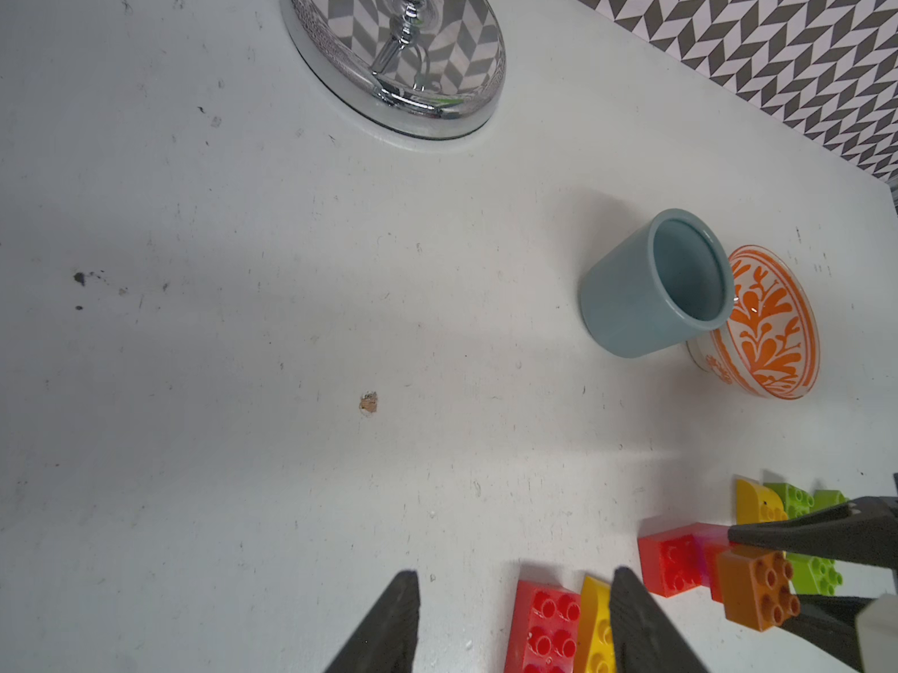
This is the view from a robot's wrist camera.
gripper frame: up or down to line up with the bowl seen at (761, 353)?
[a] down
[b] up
a
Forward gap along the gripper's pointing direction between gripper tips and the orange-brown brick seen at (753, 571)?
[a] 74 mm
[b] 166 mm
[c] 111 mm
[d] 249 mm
a
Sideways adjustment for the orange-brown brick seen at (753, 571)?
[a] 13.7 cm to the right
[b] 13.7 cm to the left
a
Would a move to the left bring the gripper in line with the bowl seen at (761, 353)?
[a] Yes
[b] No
b
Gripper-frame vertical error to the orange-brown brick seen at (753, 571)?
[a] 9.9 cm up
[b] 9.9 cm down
b
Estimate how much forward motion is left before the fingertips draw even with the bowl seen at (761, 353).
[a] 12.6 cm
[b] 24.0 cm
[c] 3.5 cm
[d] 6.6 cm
b
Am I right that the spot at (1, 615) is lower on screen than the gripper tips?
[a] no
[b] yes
b
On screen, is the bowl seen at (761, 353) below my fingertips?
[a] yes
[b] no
b
